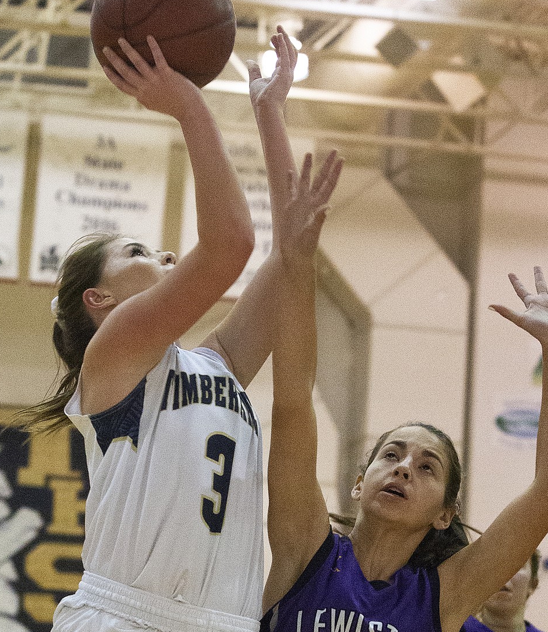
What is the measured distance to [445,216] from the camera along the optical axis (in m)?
20.7

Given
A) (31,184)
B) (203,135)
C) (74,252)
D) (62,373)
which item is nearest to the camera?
(203,135)

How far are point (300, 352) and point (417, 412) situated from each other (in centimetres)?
1416

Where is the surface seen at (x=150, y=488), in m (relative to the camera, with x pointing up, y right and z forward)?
(-0.35, -0.25, 4.10)

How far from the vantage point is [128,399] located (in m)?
4.27

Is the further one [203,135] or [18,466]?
[18,466]

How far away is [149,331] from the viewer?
13.3 feet

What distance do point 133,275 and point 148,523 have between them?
786 mm

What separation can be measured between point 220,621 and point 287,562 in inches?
26.4

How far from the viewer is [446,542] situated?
5.27m

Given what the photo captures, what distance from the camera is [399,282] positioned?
740 inches

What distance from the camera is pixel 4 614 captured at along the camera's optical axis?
56.6ft

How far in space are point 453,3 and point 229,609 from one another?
460 inches

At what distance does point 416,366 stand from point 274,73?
13940mm

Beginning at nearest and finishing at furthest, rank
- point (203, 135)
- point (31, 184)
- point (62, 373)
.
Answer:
point (203, 135) → point (62, 373) → point (31, 184)

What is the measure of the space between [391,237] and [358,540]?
14.0m

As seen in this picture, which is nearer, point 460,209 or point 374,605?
point 374,605

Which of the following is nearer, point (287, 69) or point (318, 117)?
point (287, 69)

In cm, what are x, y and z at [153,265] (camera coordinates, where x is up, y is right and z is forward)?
(11, -28, 468)

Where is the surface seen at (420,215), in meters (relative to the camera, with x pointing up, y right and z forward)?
(1.01, 1.48, 20.62)

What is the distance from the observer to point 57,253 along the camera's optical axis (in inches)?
642

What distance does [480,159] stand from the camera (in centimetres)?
1973

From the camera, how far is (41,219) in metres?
16.4
